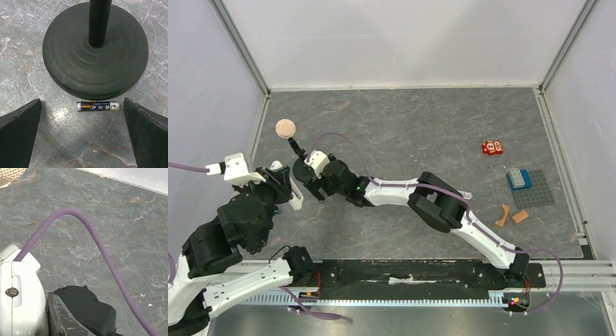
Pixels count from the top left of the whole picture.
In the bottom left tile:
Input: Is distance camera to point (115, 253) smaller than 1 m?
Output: yes
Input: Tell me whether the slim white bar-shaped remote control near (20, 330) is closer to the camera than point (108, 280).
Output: yes
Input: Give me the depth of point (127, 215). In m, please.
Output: 0.756
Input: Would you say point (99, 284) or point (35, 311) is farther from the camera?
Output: point (99, 284)
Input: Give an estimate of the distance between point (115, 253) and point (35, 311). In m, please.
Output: 0.568
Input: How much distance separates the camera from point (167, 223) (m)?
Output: 0.804
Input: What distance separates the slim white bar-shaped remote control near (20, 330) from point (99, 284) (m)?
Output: 0.506
